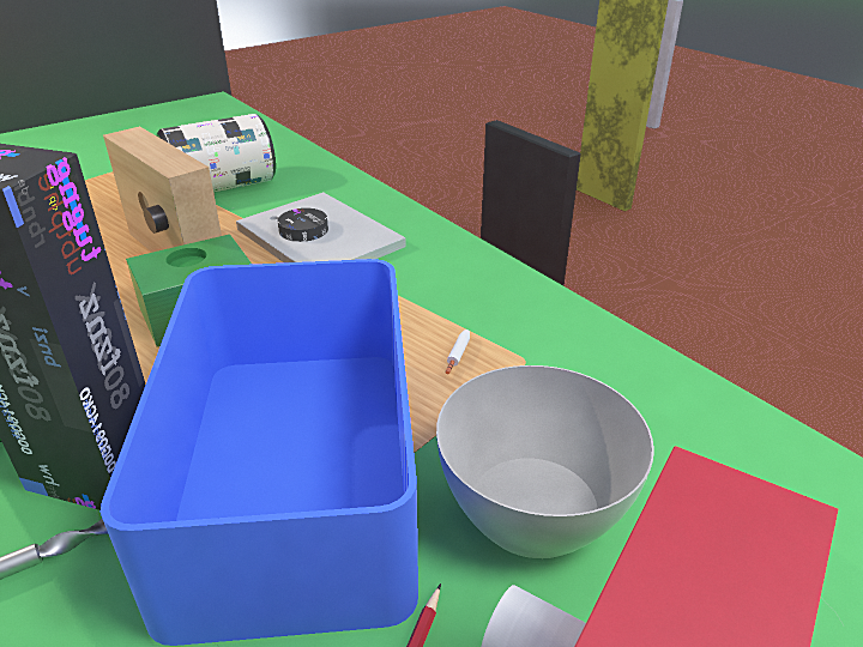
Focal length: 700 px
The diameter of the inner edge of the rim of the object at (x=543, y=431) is 4.4 inches.
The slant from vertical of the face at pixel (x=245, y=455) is 90°.
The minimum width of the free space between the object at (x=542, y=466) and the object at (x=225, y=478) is 0.6 inches.
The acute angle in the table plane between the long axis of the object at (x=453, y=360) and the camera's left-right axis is 72°.
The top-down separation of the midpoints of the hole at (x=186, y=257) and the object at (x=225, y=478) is 8.5 inches.
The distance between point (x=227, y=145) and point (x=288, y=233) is 5.9 inches.
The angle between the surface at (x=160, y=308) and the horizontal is 90°.
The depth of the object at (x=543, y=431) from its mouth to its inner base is 2.3 inches.
